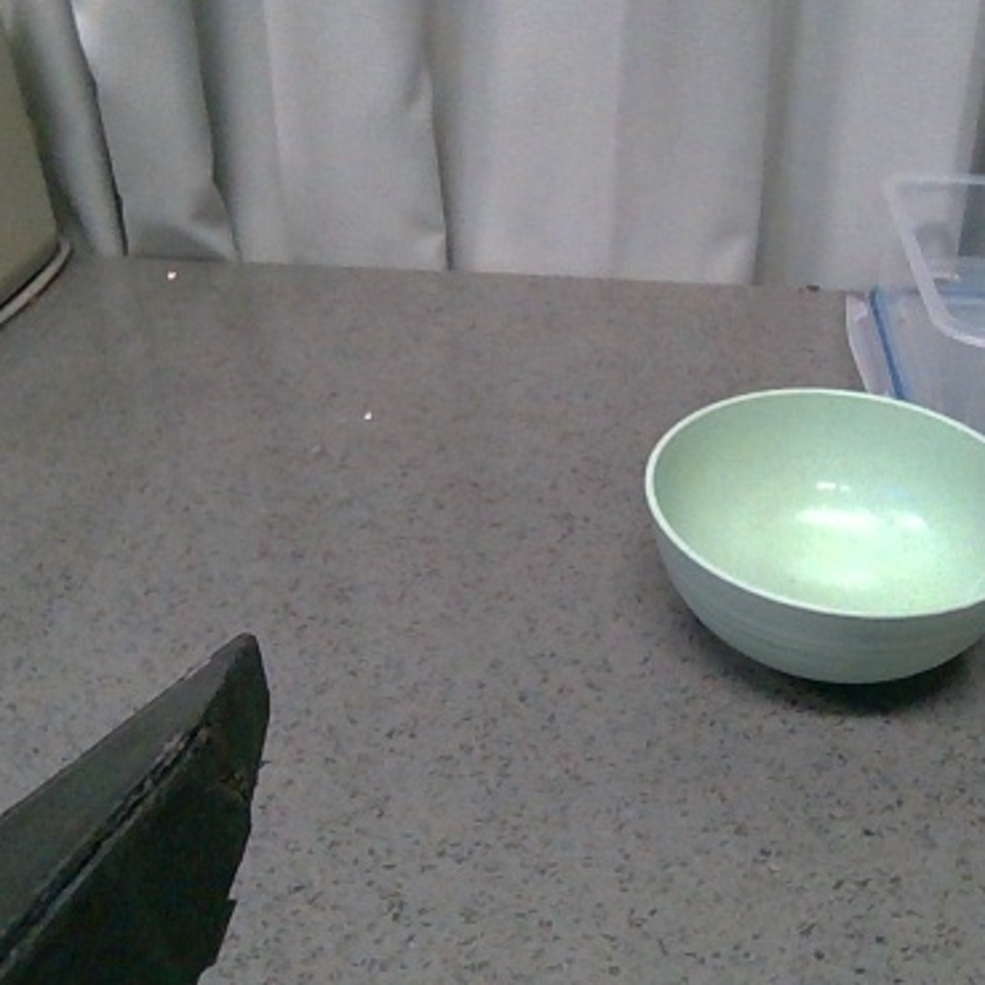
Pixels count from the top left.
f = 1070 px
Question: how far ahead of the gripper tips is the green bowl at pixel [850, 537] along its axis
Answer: Around 26.8 centimeters forward.

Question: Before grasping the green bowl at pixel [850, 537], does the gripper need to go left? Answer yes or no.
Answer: no

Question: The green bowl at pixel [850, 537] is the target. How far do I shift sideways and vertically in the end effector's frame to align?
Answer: It's 9.3 centimeters right and 18.1 centimeters down in the gripper's frame.

